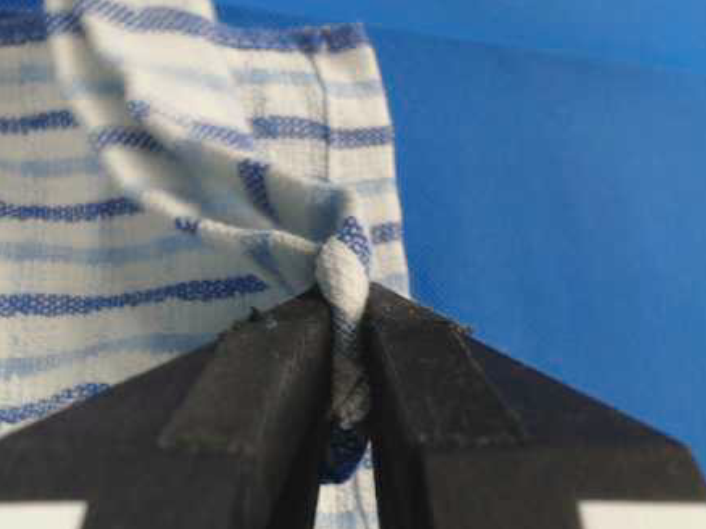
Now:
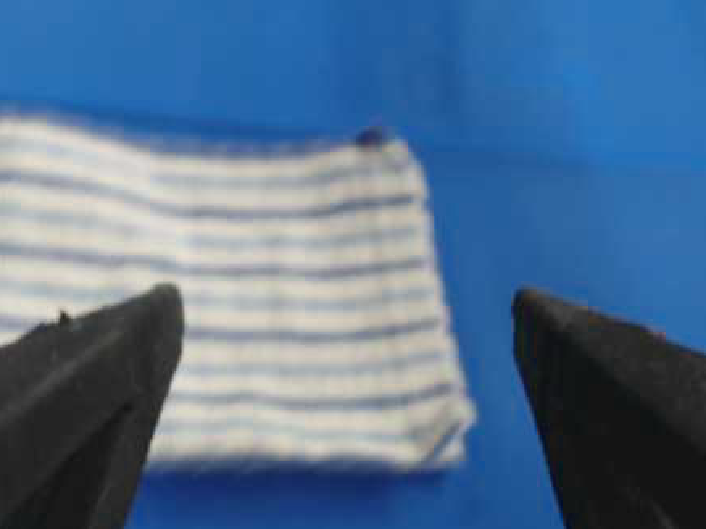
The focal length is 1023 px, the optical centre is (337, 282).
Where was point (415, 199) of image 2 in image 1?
[385, 137]
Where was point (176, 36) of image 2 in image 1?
out of view
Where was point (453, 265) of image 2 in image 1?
[439, 237]
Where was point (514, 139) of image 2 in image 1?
[539, 40]
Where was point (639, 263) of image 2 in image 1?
out of view
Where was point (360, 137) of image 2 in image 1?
[305, 34]
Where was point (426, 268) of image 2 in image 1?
[397, 250]
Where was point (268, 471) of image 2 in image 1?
out of view
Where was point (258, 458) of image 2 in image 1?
out of view
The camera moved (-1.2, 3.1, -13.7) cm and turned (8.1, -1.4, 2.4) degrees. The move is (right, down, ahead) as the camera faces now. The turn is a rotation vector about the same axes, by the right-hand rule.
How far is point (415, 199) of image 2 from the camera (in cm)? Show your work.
Same point in image 1: (385, 137)
Lens distortion: small
Corrected for the turn = (385, 137) rotated by (-8.1, 1.4, -2.4) degrees = (406, 280)
Parallax in y = 280 - 199 = 81 px
Pixels from centre = 280 - 282 = -2 px
Depth = (focal length * move down - pixels from centre * move ahead) / parallax = (1023 * 3.1 - (-2) * (-13.7)) / 81 = (3171.3 - 27.4) / 81 = 3143.9 / 81 = 38.8 cm
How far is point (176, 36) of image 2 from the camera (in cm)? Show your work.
Same point in image 1: out of view, so can't triangulate
Depth ~ 43.6 cm
